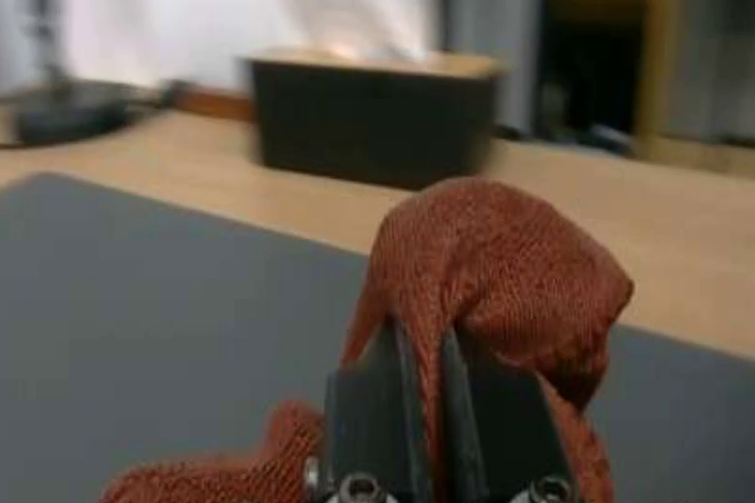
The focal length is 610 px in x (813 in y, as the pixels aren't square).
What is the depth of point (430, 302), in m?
0.127
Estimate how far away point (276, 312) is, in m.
0.401
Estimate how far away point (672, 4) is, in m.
2.051
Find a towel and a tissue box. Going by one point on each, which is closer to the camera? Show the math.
Towel: at (471, 255), depth ≈ 13.4 cm
Tissue box: at (400, 124), depth ≈ 53.6 cm
Comparison: 13.4 < 53.6
Closer to the camera: towel
